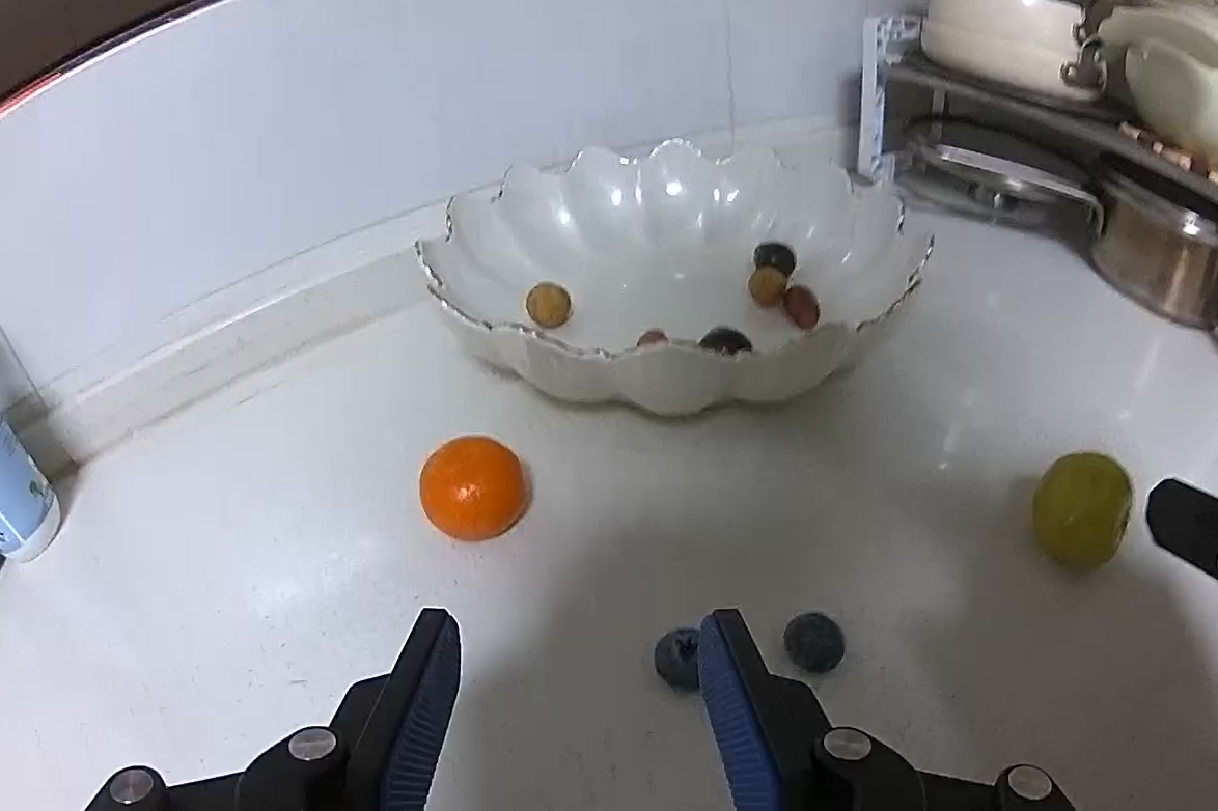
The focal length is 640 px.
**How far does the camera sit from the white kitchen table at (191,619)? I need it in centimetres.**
25.1 cm

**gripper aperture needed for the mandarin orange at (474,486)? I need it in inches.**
1.8 in

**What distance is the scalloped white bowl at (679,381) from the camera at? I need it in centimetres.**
25.2 cm

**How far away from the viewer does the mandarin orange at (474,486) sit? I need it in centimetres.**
25.1 cm

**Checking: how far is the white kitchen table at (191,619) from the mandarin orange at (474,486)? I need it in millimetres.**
153 mm

